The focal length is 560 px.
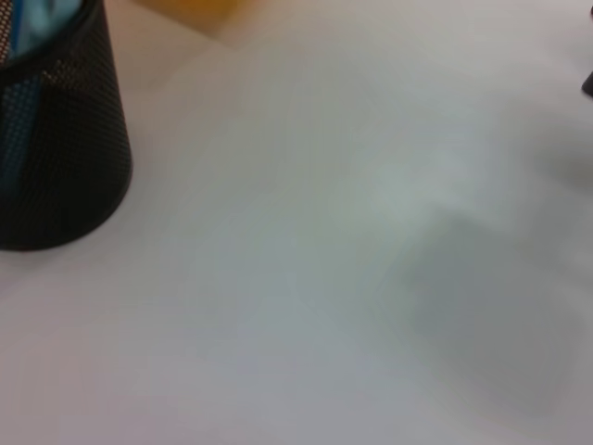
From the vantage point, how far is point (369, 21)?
0.329m

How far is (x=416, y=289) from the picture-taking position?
252mm

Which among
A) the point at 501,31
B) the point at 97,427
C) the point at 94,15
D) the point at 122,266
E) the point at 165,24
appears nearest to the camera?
the point at 94,15

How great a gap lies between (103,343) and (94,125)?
84 millimetres

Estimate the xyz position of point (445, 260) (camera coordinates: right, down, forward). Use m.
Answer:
(0.072, 0.017, 0.262)

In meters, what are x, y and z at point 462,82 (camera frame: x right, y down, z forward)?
(0.097, -0.080, 0.319)

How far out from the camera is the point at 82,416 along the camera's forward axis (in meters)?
0.206

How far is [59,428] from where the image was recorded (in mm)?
203

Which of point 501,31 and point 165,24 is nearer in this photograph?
point 165,24

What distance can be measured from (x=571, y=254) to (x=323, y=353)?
0.443 ft

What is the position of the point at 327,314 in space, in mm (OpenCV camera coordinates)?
(16, 38, 239)

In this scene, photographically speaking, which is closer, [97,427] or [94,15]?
[94,15]

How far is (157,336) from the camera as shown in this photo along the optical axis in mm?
224

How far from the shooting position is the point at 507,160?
29.7 cm

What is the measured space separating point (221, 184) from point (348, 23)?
0.437ft

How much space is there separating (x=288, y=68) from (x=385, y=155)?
0.071 meters

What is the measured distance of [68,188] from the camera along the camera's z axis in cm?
20.5

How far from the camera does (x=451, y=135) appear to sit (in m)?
0.299

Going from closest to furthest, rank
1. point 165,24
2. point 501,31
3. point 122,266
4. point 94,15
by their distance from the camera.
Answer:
1. point 94,15
2. point 122,266
3. point 165,24
4. point 501,31

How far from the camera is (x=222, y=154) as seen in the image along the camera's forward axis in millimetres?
269

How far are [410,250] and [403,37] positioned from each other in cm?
13.8

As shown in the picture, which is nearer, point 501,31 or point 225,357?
point 225,357
